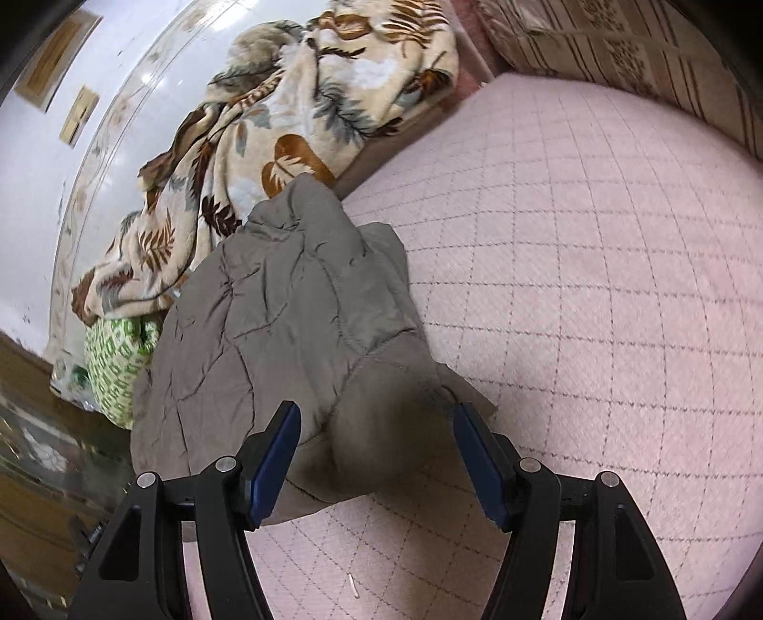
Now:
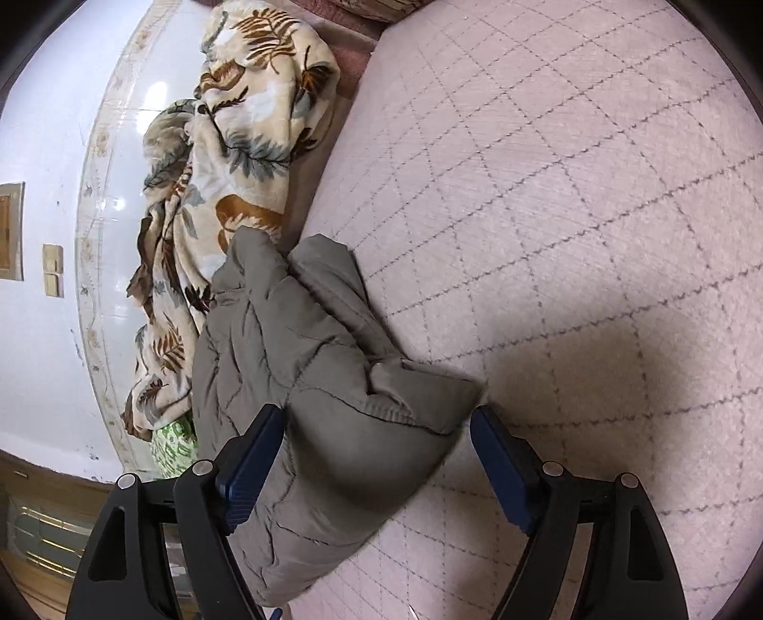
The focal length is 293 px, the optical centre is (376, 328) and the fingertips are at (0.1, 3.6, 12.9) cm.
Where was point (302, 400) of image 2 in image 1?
[376, 369]
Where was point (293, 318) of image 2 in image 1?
[380, 295]
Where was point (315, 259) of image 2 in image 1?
[382, 246]
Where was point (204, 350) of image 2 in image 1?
[213, 268]
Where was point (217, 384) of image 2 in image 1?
[229, 310]
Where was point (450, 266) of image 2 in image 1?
[499, 313]
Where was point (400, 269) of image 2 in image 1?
[452, 292]
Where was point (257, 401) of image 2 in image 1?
[300, 350]
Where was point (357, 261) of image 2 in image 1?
[408, 263]
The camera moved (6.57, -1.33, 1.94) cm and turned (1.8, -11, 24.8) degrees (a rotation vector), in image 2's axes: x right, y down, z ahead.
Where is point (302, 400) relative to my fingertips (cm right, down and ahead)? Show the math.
Match in image 1: (376, 369)
Lens distortion: small
Without the rotation = (376, 369) rotated by (-1.8, 11, -24.8) degrees = (451, 363)
Shift in x = 451 - 302 = 149 px
Pixels from centre = 451 - 376 = 75 px
Depth = (focal length * move right - pixels from centre * move ahead) / shift = (293 * 6.57 - 75 * 1.94) / 149 = (1925.01 - 145.5) / 149 = 1779.51 / 149 = 11.9 cm
Right of the camera: about -3.1 cm
Down from the camera: about 3.1 cm
From the fingertips = (right, down, depth) - fingertips = (-3.1, 3.1, 11.9) - (0.1, 3.6, 12.9) = (-3.2, -0.5, -1.0) cm
If I closed now, would that point be between the fingertips? maybe
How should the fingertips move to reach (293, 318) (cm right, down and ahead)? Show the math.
Match in image 1: (380, 295)
Lens distortion: small
Without the rotation = (380, 295) rotated by (-1.8, 11, -24.8) degrees = (423, 293)
Shift in x = 423 - 293 = 130 px
Pixels from centre = 423 - 376 = 47 px
Depth = (focal length * move right - pixels from centre * move ahead) / shift = (293 * 6.57 - 47 * 1.94) / 130 = (1925.01 - 91.18) / 130 = 1833.83 / 130 = 14.1 cm
Right of the camera = (x - centre x) * depth / focal length = (293 - 376) * 14.1 / 293 = -4.0 cm
Down from the camera = (y - centre y) * depth / focal length = (318 - 328) * 14.1 / 293 = -0.5 cm
From the fingertips = (right, down, depth) - fingertips = (-4.0, -0.5, 14.1) - (0.1, 3.6, 12.9) = (-4.1, -4.1, 1.2) cm
If I closed now, would that point be between the fingertips? no
